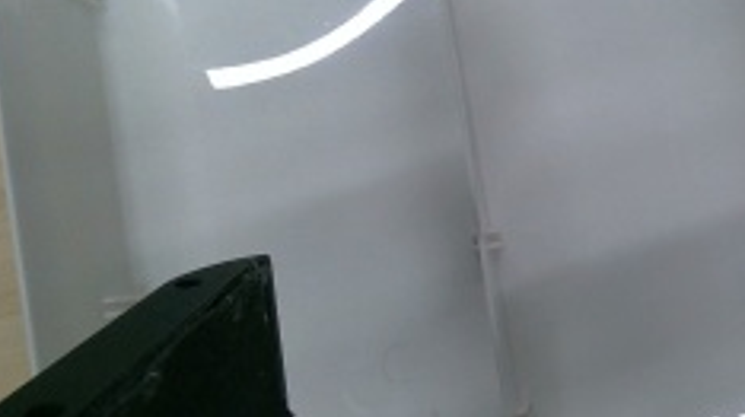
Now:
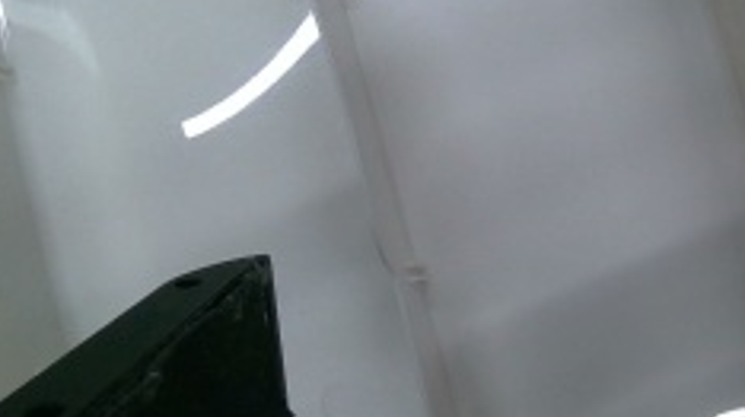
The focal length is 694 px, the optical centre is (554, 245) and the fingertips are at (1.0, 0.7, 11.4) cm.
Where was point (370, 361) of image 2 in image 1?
[436, 324]
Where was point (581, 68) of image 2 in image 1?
[674, 49]
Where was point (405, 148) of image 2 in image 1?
[492, 113]
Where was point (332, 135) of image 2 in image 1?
[418, 93]
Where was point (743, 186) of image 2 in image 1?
out of view
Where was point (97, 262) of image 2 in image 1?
[171, 208]
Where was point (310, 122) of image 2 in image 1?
[397, 78]
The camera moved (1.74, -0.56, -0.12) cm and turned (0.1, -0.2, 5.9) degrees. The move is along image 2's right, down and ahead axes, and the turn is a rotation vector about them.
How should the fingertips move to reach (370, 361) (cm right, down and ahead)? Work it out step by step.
In image 1: (436, 324)
Lens distortion: small
With the camera's turn undone = (436, 324) rotated by (-0.1, 0.2, -5.9) degrees = (447, 337)
Parallax in x = 447 - 370 = 77 px
Pixels from centre = 447 - 554 = -107 px
Depth = (focal length × move right - pixels from centre × move ahead) / parallax = (694 × 1.74 - (-107) × (-0.12)) / 77 = (1207.56 - 12.84) / 77 = 1194.72 / 77 = 15.5 cm
Right of the camera = (x - centre x) × depth / focal length = (370 - 554) × 15.5 / 694 = -4.1 cm
Down from the camera = (y - centre y) × depth / focal length = (361 - 245) × 15.5 / 694 = 2.6 cm
Offset = (right, down, depth) - fingertips = (-4.1, 2.6, 15.5) - (1.0, 0.7, 11.4) = (-5.1, 1.9, 4.1) cm
Between the fingers? no
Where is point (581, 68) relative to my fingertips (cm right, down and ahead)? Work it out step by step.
In image 1: (674, 49)
Lens distortion: small
With the camera's turn undone = (674, 49) rotated by (-0.1, 0.2, -5.9) degrees = (656, 39)
Parallax in x = 656 - 581 = 75 px
Pixels from centre = 656 - 554 = 102 px
Depth = (focal length × move right - pixels from centre × move ahead) / parallax = (694 × 1.74 - 102 × (-0.12)) / 75 = (1207.56 - (-12.24)) / 75 = 1219.8 / 75 = 16.3 cm
Right of the camera = (x - centre x) × depth / focal length = (581 - 554) × 16.3 / 694 = 0.6 cm
Down from the camera = (y - centre y) × depth / focal length = (68 - 245) × 16.3 / 694 = -4.2 cm
Offset = (right, down, depth) - fingertips = (0.6, -4.2, 16.3) - (1.0, 0.7, 11.4) = (-0.4, -4.9, 4.9) cm
Between the fingers? no
